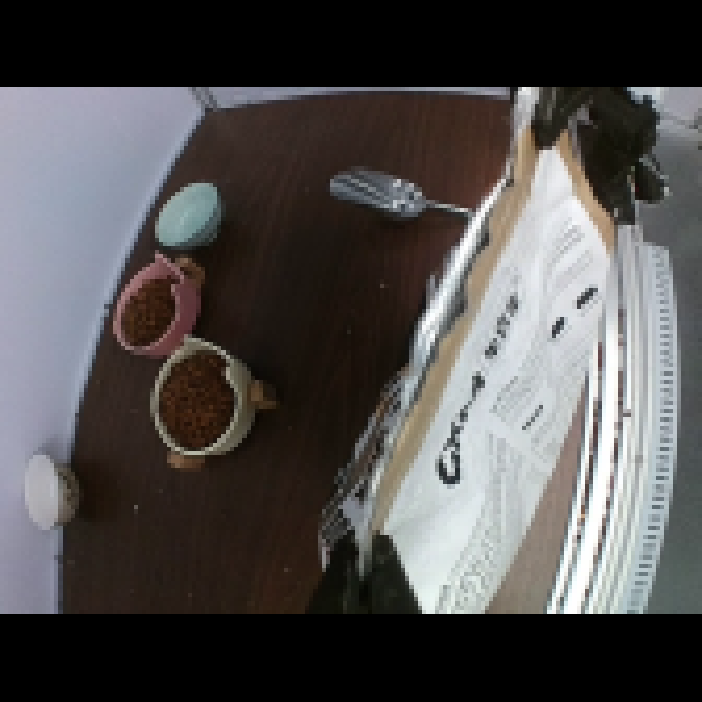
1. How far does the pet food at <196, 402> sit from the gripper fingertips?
Approx. 328 millimeters
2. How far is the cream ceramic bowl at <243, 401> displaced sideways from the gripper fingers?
Left: 125 millimeters
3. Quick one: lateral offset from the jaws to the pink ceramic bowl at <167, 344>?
Left: 247 millimeters
